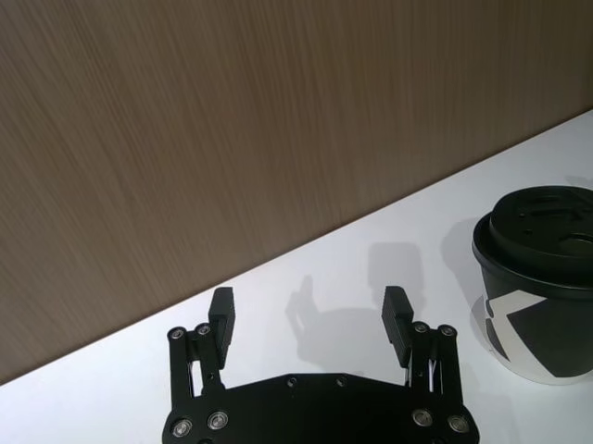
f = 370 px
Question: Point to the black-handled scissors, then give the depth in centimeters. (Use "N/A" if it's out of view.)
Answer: N/A

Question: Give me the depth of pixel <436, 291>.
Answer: approximately 32.4 centimetres

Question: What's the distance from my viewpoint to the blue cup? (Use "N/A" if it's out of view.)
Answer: N/A

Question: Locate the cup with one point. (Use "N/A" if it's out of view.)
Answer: <537, 267>

